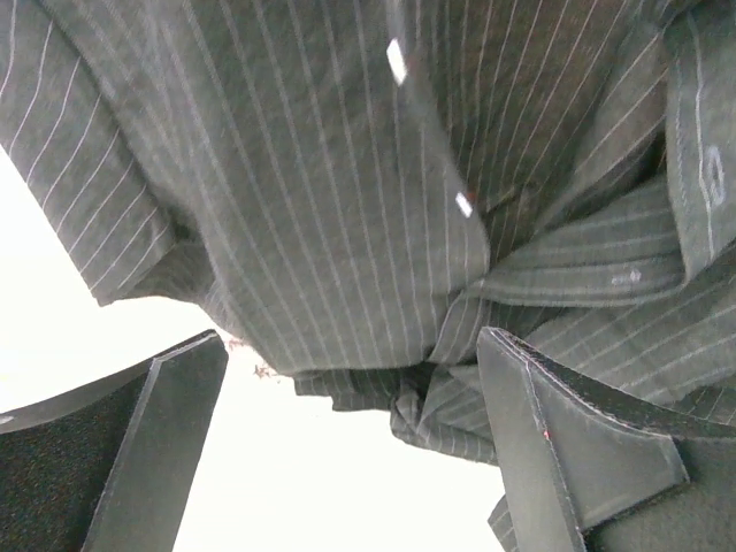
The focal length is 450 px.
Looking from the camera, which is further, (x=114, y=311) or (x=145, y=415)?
(x=114, y=311)

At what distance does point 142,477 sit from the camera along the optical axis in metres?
0.09

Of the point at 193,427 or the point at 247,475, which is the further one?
the point at 247,475

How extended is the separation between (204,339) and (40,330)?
0.55 meters

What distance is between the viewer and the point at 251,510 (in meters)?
0.42

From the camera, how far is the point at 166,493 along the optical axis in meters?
0.10

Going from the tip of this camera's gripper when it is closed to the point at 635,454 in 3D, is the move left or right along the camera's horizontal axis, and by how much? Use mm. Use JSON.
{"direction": "right", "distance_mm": 44}

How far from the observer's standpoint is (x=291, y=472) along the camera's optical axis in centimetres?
43.9

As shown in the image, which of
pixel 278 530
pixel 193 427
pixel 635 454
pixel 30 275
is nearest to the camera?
pixel 635 454

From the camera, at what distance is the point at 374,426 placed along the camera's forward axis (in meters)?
0.46

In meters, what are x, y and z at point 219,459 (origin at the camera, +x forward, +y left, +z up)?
(0.451, 0.154, -0.179)

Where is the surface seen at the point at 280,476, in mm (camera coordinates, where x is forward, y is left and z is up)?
(438, 90, -190)

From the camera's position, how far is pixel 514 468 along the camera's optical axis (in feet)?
0.37

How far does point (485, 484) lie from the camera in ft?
1.38

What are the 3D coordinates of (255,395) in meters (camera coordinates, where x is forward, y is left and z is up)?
(0.484, 0.125, -0.121)

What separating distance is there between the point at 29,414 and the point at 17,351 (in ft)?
1.88

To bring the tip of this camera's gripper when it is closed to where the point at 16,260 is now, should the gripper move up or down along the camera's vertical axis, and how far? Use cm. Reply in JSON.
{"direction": "up", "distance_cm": 4.8}

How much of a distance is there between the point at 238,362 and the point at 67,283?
0.905 feet

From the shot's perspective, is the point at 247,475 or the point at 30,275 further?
the point at 30,275

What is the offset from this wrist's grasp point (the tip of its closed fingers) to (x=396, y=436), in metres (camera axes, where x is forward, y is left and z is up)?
(0.300, -0.031, -0.135)

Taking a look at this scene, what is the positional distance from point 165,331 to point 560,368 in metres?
0.52

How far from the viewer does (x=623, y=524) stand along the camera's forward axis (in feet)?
0.22

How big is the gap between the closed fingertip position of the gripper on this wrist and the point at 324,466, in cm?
33.6

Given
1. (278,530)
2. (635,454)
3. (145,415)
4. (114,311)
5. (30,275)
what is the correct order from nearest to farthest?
(635,454)
(145,415)
(278,530)
(114,311)
(30,275)

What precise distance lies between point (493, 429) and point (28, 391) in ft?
1.82

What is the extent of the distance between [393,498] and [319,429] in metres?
0.10

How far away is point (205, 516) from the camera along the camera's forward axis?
42.3cm
